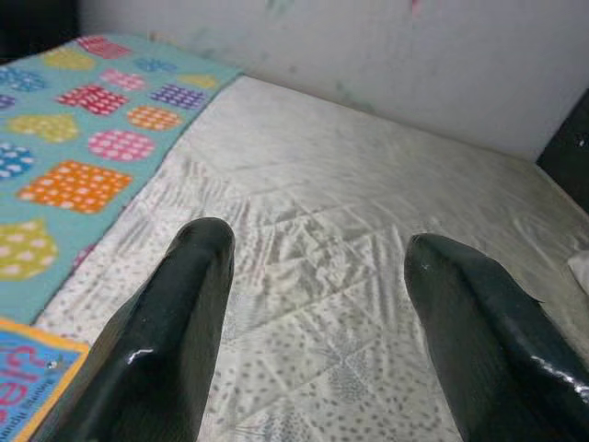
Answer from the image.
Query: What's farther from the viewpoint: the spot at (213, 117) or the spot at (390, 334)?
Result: the spot at (213, 117)
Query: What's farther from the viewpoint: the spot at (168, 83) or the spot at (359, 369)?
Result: the spot at (168, 83)
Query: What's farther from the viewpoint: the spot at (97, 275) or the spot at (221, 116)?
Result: the spot at (221, 116)
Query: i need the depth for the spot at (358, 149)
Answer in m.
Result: 1.067 metres
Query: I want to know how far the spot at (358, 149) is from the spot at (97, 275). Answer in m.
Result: 0.766 metres
